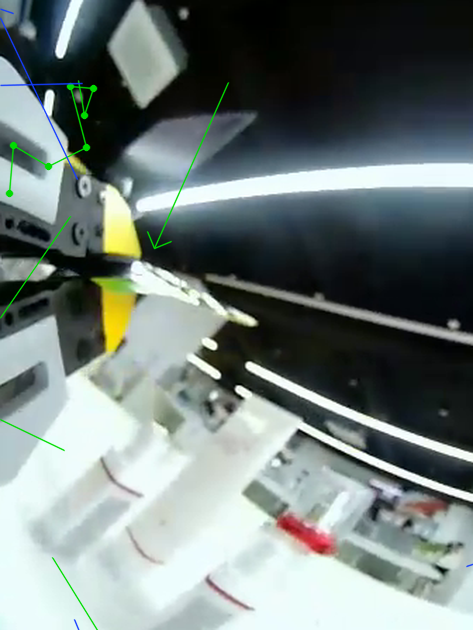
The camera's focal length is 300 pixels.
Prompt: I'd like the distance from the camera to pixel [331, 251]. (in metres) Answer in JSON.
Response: {"result_m": 2.8}

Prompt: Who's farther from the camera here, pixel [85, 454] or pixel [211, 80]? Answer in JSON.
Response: {"result": "pixel [211, 80]"}

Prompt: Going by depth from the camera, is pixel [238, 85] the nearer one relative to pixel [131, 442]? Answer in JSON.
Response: {"result": false}

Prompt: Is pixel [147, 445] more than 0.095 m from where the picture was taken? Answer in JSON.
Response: {"result": true}

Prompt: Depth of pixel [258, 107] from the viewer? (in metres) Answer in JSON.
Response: {"result_m": 2.2}

